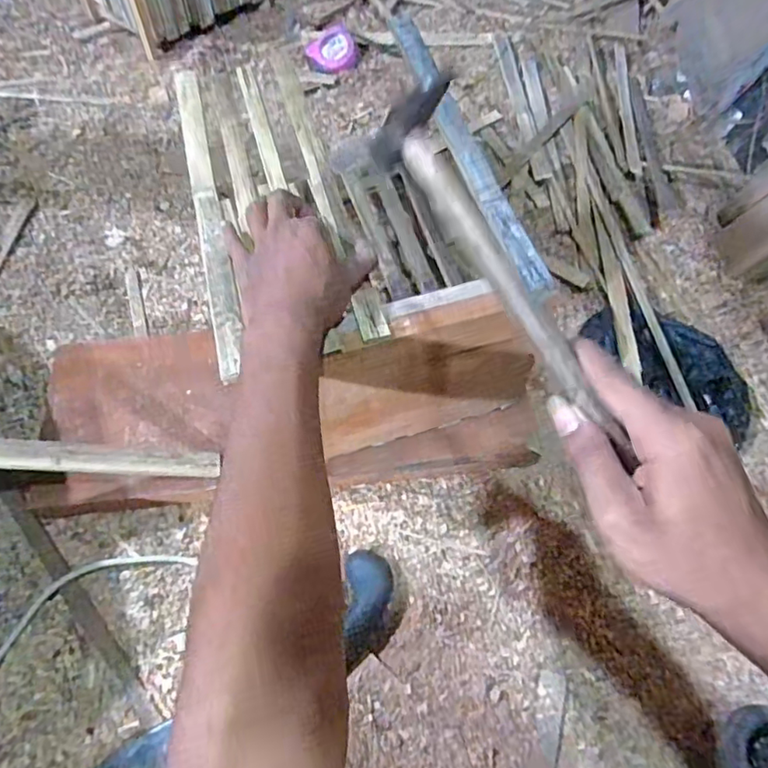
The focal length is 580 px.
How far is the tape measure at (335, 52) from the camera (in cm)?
102.6
